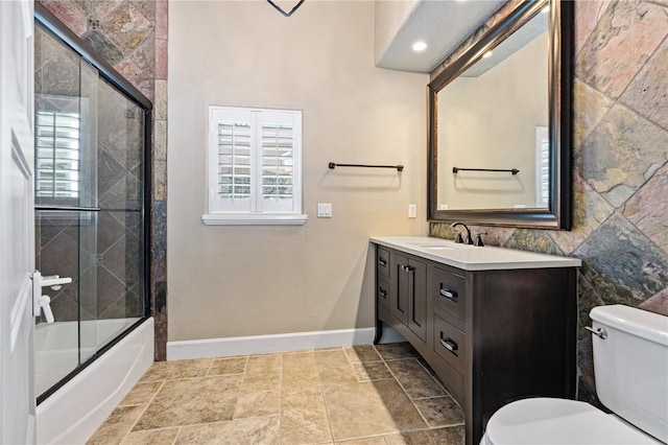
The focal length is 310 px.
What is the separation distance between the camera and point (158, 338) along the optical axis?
231cm

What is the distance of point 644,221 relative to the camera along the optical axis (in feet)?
3.87

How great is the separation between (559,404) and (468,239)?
121cm

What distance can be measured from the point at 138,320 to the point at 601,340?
2.61 m

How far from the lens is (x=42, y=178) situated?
1.66 m

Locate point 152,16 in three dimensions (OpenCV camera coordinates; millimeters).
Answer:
(-1344, -1529, 2293)

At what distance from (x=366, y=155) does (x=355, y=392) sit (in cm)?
177

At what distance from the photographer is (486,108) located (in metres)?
2.05

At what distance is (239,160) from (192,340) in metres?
1.42

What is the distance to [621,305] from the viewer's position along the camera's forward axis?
3.98 ft

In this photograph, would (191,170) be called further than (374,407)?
Yes

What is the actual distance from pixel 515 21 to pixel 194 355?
3033 mm

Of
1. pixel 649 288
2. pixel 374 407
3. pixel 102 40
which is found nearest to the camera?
pixel 649 288

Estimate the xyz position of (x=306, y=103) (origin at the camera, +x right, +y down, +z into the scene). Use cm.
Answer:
(-22, -96, 250)

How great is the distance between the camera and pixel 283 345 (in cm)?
248

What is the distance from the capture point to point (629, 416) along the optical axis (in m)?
1.03

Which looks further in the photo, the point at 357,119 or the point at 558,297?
the point at 357,119

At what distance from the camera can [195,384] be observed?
6.51 ft

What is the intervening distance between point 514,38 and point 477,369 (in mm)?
1783

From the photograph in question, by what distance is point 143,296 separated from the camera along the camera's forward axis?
227 cm

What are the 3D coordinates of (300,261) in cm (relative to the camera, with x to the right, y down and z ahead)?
(-28, 32, 252)

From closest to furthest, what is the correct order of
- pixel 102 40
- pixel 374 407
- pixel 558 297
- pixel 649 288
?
1. pixel 649 288
2. pixel 558 297
3. pixel 374 407
4. pixel 102 40

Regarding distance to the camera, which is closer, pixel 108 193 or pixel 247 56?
pixel 108 193
